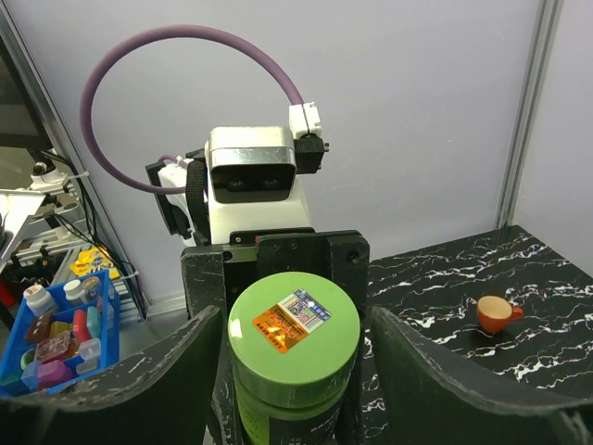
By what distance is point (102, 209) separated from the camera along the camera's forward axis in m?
0.70

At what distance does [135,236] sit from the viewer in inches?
30.41

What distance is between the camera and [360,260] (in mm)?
194

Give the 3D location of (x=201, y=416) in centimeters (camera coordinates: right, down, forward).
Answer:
(-3.3, 6.3, 12.0)

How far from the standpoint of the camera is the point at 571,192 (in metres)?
0.83

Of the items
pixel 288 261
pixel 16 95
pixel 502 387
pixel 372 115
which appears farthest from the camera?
pixel 372 115

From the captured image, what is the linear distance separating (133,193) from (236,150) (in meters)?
0.63

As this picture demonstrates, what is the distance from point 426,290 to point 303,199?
0.66 metres

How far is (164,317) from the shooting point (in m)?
0.82

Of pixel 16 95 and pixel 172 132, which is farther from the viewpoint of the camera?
pixel 172 132

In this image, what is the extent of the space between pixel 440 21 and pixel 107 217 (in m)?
0.78

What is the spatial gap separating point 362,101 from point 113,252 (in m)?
0.62

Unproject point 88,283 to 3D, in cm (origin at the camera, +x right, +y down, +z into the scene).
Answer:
(-47.0, 12.6, 79.8)

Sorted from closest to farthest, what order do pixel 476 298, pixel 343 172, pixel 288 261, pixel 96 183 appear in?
pixel 288 261
pixel 96 183
pixel 476 298
pixel 343 172

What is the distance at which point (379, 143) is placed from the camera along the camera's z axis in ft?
2.79

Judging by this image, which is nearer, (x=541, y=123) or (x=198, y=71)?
(x=198, y=71)

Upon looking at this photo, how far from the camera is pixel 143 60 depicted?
0.61 meters

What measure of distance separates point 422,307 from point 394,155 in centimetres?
36.4

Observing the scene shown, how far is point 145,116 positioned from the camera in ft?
2.15

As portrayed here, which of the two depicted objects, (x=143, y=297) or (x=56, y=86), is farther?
(x=143, y=297)

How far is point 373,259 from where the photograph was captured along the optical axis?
950 millimetres

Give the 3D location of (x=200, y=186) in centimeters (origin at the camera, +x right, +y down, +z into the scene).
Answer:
(-7.2, -2.9, 26.4)

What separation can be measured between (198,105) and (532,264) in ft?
2.58
